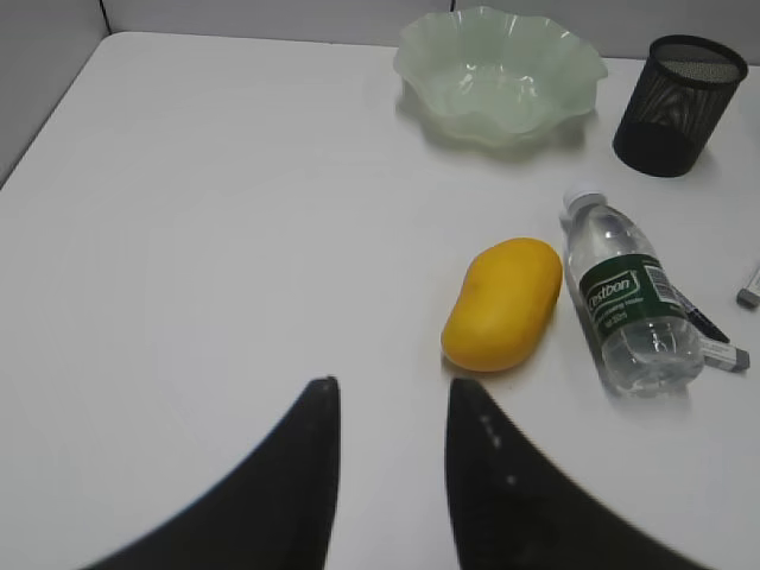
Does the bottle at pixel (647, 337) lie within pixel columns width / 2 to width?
yes

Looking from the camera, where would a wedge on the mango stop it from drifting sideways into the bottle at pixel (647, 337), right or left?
right

